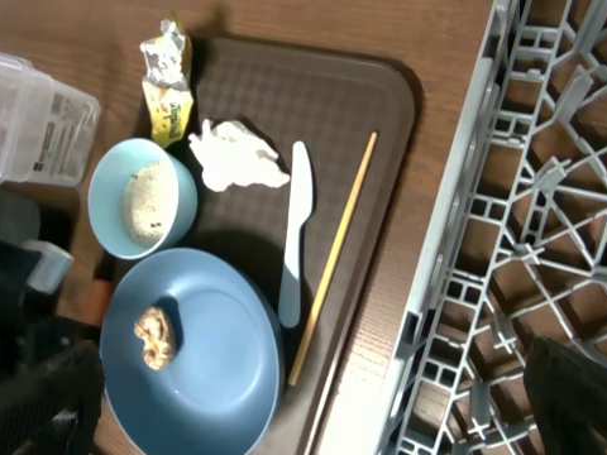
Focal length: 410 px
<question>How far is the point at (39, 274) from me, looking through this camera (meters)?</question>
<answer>About 0.365 meters</answer>
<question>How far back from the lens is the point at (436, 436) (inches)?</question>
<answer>About 12.7 inches</answer>
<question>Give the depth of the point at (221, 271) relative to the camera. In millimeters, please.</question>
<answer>About 381 millimeters</answer>
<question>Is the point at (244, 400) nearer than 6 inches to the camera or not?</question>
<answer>No</answer>
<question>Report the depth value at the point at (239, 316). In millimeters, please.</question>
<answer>About 402 millimeters</answer>
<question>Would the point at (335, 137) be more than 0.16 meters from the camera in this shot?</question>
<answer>Yes</answer>
